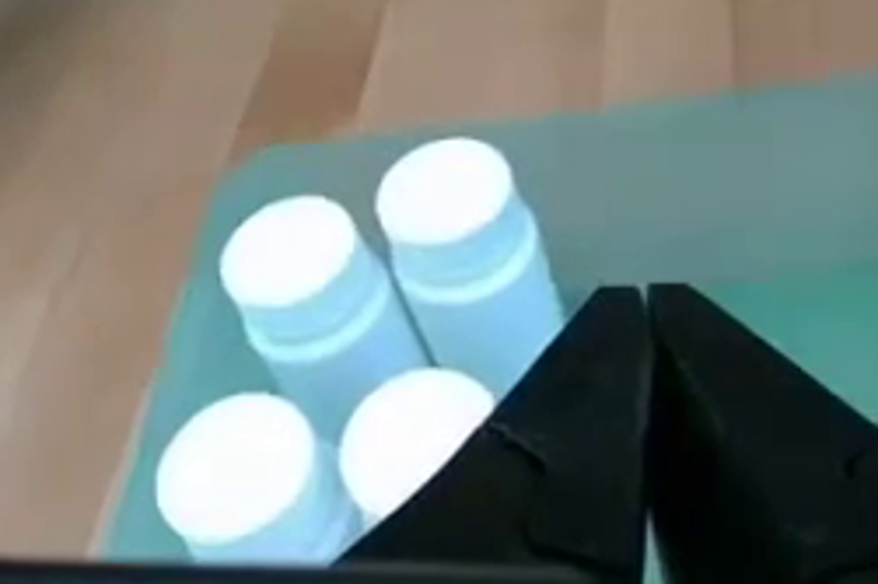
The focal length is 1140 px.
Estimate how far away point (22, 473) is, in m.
0.34
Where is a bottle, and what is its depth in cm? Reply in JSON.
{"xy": [459, 222], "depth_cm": 28.5}
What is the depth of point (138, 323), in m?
0.38
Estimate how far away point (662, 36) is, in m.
0.43
